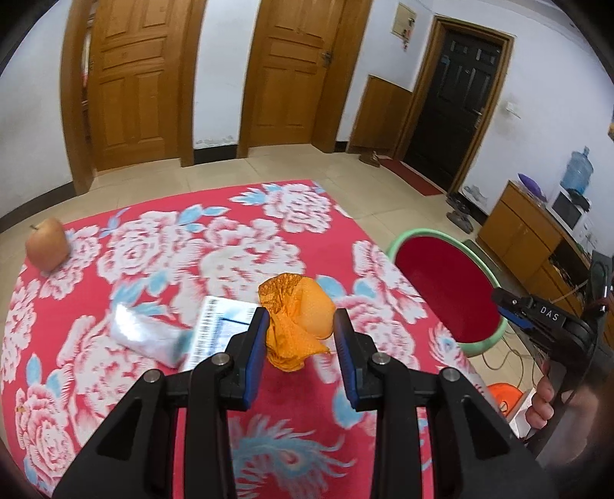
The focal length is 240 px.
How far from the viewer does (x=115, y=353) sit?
14.7 cm

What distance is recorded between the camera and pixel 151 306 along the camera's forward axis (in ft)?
0.63

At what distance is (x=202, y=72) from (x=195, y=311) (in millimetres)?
1624

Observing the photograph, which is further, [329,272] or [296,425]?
[329,272]

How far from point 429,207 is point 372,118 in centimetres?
110.6

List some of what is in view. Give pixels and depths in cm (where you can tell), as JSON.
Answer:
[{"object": "orange crumpled wrapper", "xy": [297, 319], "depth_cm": 11.9}, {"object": "printed paper", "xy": [219, 326], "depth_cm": 17.5}, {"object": "clear plastic packet", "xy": [148, 334]}, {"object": "red floral tablecloth", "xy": [154, 250], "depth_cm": 24.1}, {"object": "basin", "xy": [449, 292], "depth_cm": 43.7}, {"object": "apple", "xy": [48, 246]}]

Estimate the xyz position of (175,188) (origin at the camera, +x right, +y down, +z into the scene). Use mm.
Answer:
(-816, -416, 1298)

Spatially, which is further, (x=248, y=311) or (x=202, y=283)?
(x=202, y=283)

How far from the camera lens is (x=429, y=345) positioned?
218 millimetres

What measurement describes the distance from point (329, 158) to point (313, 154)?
157 millimetres

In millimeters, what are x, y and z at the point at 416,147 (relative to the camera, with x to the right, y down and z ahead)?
(1335, -1273, 2373)

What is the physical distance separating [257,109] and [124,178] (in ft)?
3.98

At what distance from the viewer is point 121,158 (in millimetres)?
1343

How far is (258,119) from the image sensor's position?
1.78 m

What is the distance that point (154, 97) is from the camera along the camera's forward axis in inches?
46.05

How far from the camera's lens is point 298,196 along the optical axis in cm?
38.1

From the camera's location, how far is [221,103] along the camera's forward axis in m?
1.33

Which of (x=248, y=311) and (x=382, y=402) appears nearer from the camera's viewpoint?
(x=382, y=402)
